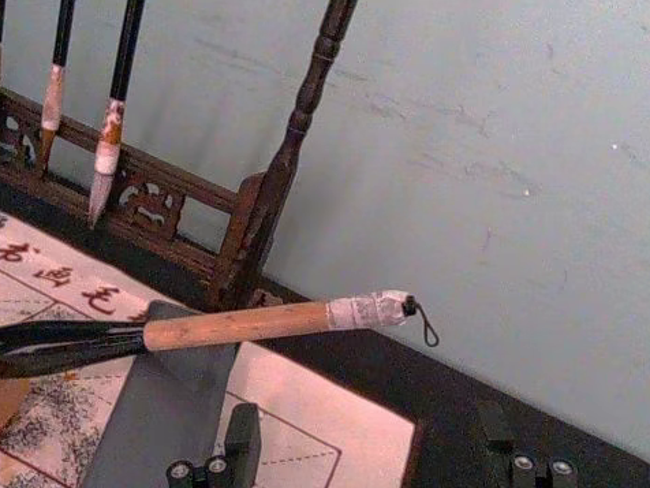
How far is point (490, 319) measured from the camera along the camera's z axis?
0.420 meters

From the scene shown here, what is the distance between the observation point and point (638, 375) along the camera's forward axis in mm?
400

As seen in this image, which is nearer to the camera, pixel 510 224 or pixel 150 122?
pixel 510 224

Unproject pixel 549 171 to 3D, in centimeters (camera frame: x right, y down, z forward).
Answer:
(15.7, -5.1, 37.0)

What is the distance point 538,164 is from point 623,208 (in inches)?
2.56

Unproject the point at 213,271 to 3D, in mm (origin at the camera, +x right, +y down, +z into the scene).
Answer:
(-68, 17, 330)

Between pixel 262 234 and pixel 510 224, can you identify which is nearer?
pixel 262 234

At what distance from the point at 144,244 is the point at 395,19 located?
0.224m

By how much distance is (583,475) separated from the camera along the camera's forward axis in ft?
1.232

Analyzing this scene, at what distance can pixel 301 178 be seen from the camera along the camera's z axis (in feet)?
1.407

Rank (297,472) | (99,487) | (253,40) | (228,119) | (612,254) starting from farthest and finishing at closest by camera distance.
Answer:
(228,119) → (253,40) → (612,254) → (297,472) → (99,487)

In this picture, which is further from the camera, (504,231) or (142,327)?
(504,231)

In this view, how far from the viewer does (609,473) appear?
15.21 inches

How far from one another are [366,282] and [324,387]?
0.362 feet

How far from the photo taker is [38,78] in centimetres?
47.2

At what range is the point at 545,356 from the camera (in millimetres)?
417

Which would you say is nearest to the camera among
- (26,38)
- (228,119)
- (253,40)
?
(253,40)

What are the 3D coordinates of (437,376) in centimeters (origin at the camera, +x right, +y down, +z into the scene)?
(8.9, 10.4, 42.0)

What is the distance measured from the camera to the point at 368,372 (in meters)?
0.394

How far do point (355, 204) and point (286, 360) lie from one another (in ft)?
0.434

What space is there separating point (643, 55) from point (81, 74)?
425mm

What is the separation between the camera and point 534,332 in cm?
41.3

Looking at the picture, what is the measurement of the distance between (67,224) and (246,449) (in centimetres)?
33.3
